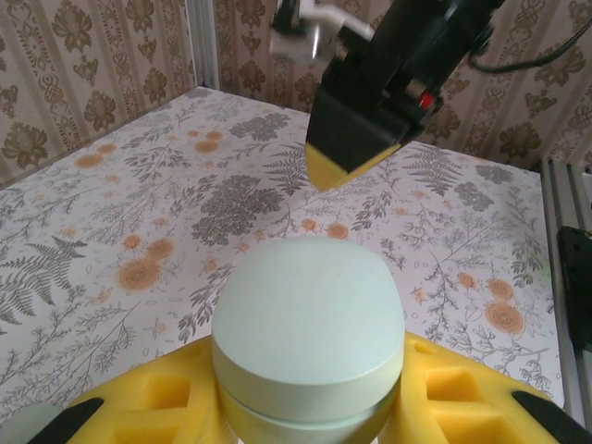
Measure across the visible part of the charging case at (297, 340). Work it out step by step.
Real size ≈ 3.5 cm
Opposite edges: (213, 340), (403, 340)
Size in the image = 403 - 213 = 190 px
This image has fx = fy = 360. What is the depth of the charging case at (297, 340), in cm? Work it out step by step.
Distance = focal length * real size / size in the image = 360 * 3.5 / 190 = 6.6 cm
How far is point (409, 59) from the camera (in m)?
0.209
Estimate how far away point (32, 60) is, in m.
0.516
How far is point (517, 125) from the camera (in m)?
0.639
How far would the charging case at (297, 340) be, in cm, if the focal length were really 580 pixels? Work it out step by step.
Distance = focal length * real size / size in the image = 580 * 3.5 / 190 = 10.7 cm
